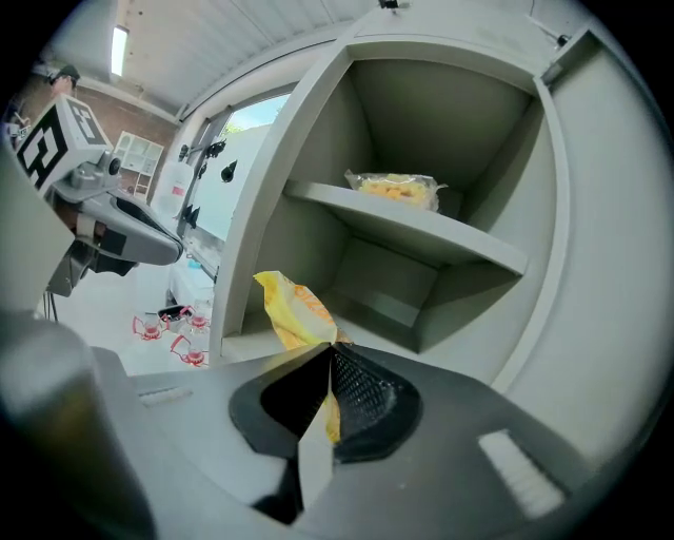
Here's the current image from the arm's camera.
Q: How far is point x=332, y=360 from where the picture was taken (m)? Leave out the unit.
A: 0.102
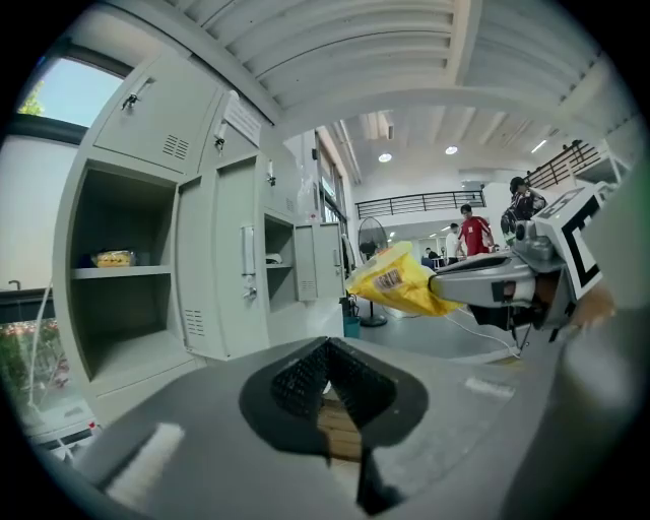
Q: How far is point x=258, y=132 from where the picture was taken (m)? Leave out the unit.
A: 0.535
